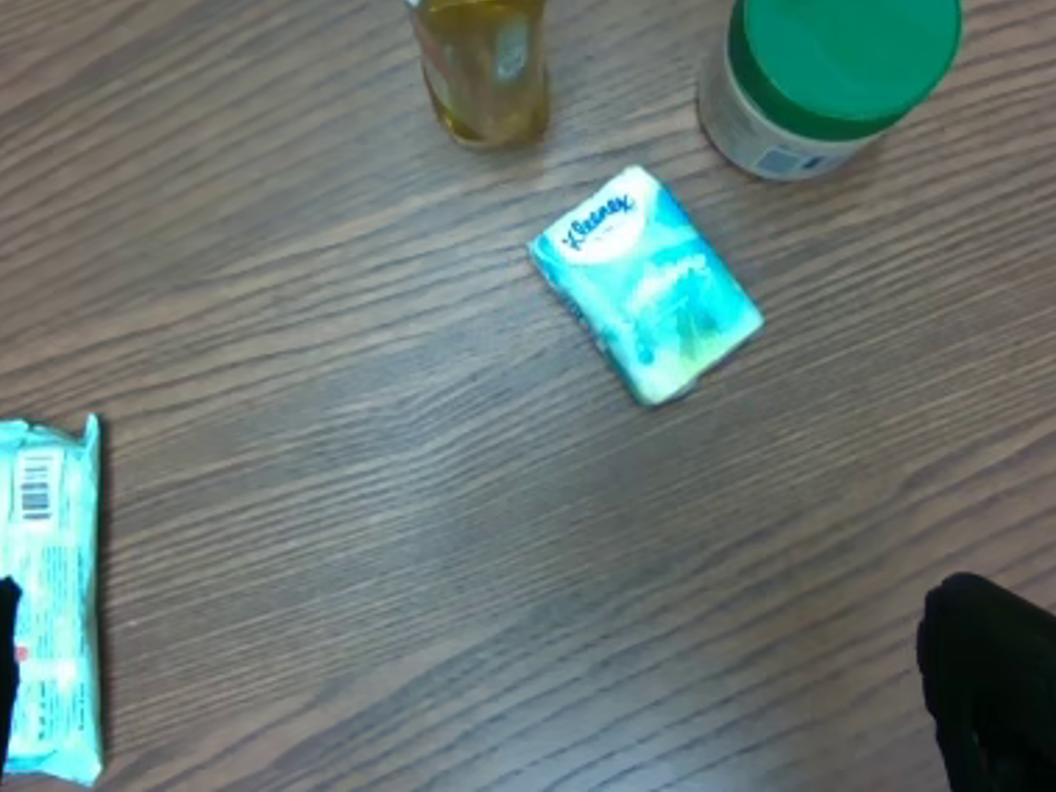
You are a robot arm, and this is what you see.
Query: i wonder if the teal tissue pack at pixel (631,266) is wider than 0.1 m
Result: No
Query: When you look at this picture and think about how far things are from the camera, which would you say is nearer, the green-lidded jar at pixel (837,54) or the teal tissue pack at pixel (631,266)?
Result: The green-lidded jar
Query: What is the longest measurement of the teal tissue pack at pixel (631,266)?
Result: 0.073 m
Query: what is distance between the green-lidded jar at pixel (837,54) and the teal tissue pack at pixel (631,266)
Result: 0.097 m
